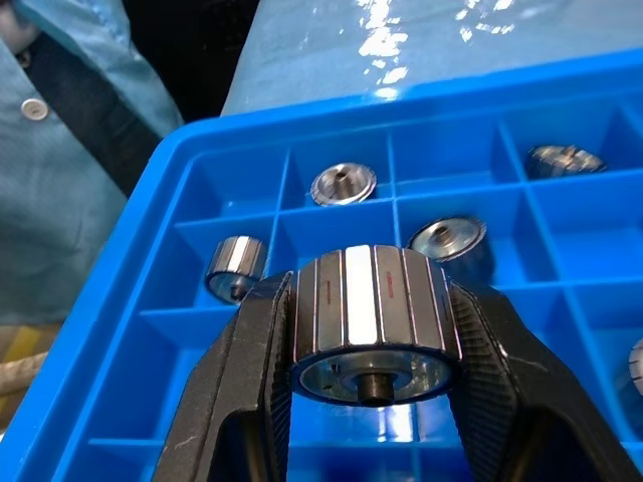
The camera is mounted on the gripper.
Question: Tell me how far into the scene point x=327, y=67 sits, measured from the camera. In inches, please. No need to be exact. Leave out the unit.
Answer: 13

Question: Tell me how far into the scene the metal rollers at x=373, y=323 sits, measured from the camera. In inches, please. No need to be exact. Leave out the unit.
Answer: 3

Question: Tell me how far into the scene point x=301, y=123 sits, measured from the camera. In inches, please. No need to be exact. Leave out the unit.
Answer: 7

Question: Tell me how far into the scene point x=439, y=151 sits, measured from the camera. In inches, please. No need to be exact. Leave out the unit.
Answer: 7

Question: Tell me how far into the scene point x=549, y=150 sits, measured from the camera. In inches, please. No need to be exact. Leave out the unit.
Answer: 7

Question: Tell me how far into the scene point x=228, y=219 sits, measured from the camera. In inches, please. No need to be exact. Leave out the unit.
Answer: 7

